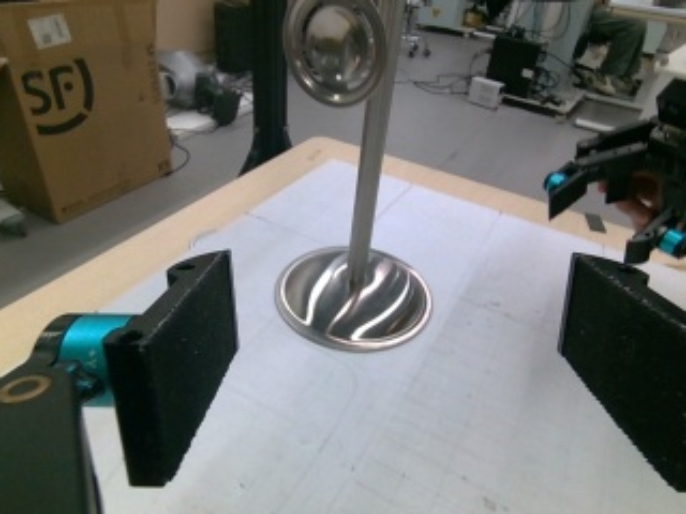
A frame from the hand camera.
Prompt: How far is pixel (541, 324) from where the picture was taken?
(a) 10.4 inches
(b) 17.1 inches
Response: b

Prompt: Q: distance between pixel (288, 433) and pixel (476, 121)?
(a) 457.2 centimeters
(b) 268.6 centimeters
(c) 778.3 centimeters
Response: b

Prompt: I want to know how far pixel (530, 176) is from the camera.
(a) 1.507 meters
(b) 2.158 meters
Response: b

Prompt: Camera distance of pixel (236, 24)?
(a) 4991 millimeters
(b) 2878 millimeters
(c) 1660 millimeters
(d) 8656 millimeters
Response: b

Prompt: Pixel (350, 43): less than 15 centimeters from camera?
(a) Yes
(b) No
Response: b

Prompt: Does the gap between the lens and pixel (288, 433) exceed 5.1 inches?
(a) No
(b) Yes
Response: b

